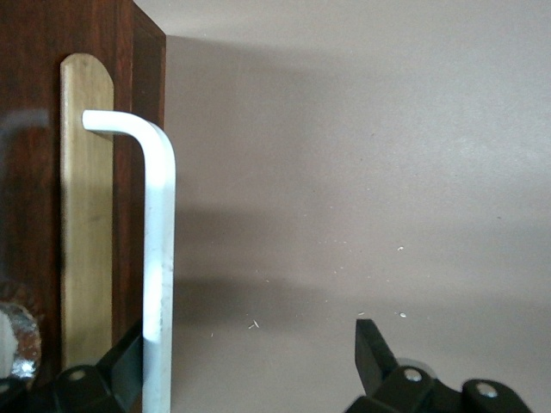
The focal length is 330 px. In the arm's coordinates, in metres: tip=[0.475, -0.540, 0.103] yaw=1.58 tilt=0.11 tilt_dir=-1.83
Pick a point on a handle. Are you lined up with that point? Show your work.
Handle: pixel (148, 133)
Going straight down, the gripper lands at: (279, 277)
Gap right in the picture ≈ -0.035 m
Gap up in the picture ≈ 0.094 m
Picture right, in the arm's axes = (cos(yaw), sin(yaw)) = (cos(1.58), sin(1.58)) = (-0.009, 1.000)
Picture up, in the arm's axes = (-sin(yaw), cos(yaw)) = (-1.000, -0.009)
Move = gap right * picture right + gap up * picture up = -0.035 * (-0.009, 1.000) + 0.094 * (-1.000, -0.009) = (-0.094, -0.036) m
Target = tip + move = (0.475, -0.540) + (-0.094, -0.036) = (0.381, -0.576) m
Length of the move = sqrt((-0.094)^2 + (-0.036)^2) = 0.101 m
Lined up (within 0.02 m)? 0.101 >= 0.02, so no
